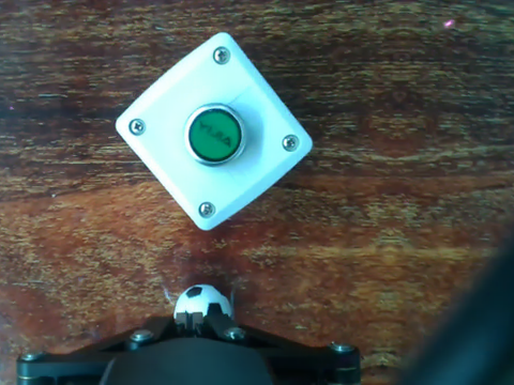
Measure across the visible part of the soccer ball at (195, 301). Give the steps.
Actual size ≈ 3.1 cm
Edge pixels: (177, 301), (228, 301)
Size in the image = 228 − 177 = 51 px
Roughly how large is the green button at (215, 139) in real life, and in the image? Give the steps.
Actual size ≈ 2.5 cm
Edge pixels: (215, 107), (215, 163)
Size in the image = 163 − 107 = 56 px
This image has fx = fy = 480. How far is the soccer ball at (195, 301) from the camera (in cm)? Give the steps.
Distance = focal length × actual size ÷ size in the image = 480 × 3.1 ÷ 51 = 29.2 cm
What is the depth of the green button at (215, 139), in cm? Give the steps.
Distance = focal length × actual size ÷ size in the image = 480 × 2.5 ÷ 56 = 21.4 cm
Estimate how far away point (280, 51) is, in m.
0.295
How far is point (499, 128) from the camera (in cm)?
30.2
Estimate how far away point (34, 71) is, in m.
0.297
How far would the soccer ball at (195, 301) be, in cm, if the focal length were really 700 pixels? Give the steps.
Distance = focal length × actual size ÷ size in the image = 700 × 3.1 ÷ 51 = 42.5 cm
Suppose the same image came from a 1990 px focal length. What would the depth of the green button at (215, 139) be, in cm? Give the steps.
Distance = focal length × actual size ÷ size in the image = 1990 × 2.5 ÷ 56 = 88.8 cm
